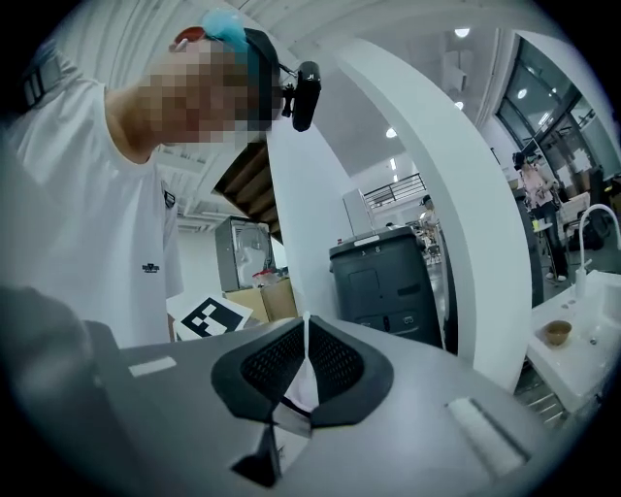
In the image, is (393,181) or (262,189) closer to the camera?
(262,189)

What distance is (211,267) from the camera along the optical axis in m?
2.89

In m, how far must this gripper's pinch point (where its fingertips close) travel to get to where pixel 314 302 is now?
0.88

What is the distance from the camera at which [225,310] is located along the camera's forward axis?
0.503ft

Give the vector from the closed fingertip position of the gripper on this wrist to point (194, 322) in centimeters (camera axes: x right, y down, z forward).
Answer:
(-11.2, 2.7, 1.1)

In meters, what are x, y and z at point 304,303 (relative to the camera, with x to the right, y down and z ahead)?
(-0.038, 0.359, 0.875)

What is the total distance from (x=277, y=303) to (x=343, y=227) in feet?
4.10

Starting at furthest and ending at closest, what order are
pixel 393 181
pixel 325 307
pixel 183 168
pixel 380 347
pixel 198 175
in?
pixel 393 181 > pixel 198 175 > pixel 183 168 > pixel 325 307 > pixel 380 347

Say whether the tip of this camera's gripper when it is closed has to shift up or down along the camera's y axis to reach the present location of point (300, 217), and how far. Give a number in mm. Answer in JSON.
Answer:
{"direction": "up", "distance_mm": 254}

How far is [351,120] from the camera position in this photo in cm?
318.0

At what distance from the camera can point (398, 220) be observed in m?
4.45

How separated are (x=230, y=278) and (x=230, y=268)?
0.366ft

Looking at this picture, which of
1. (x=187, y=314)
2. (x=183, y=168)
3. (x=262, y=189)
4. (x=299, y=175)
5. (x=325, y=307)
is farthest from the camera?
(x=262, y=189)

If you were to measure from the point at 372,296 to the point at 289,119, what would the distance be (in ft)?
6.49

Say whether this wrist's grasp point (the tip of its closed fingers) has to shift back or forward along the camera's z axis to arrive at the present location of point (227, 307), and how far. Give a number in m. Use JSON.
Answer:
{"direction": "forward", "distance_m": 0.052}

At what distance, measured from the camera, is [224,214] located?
105.90 inches

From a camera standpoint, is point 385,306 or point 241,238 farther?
point 241,238

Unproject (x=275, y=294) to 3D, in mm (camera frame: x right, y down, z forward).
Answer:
(-211, 293, 840)

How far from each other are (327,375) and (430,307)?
870mm

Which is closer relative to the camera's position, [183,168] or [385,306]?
[385,306]

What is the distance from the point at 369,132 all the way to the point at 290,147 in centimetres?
382.8

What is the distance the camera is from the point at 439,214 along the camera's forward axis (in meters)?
0.47

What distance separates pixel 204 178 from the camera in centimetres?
162.7

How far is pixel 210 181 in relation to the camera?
1.71m

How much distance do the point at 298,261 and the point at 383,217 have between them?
15.336 feet

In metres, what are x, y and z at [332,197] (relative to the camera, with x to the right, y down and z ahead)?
(0.270, -0.592, 1.743)

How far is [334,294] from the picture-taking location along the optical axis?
1146 millimetres
